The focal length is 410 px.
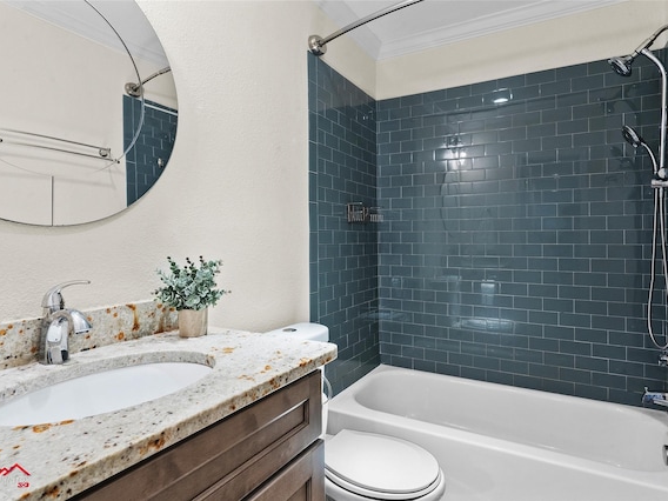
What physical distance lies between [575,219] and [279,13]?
6.45 ft

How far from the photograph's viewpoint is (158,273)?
1266 millimetres

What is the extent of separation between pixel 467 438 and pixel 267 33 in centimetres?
210

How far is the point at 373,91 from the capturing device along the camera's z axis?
291 centimetres

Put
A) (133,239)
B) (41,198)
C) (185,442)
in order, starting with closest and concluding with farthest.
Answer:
1. (185,442)
2. (41,198)
3. (133,239)

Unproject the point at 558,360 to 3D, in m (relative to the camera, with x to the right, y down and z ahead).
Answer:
(1.34, 0.65, 2.38)

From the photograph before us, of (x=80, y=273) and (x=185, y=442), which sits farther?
(x=80, y=273)

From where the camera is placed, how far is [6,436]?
2.09ft

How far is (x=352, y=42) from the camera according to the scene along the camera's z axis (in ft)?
8.60

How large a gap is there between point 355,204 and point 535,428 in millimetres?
1716

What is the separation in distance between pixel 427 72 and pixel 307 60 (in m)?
0.98

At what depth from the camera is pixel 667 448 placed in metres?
1.75

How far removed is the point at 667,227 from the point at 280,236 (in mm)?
1983

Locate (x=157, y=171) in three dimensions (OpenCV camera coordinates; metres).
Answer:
(-0.58, -0.26, 1.36)

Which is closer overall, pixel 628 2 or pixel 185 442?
pixel 185 442

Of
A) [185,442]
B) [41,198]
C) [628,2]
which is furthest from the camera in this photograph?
[628,2]

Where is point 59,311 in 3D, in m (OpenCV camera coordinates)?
(-0.67, 0.15, 1.01)

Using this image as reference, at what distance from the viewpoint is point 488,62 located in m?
2.56

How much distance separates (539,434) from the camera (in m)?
2.30

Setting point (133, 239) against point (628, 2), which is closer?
point (133, 239)

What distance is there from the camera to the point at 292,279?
82.2 inches

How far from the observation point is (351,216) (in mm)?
2584

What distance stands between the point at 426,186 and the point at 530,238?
75cm
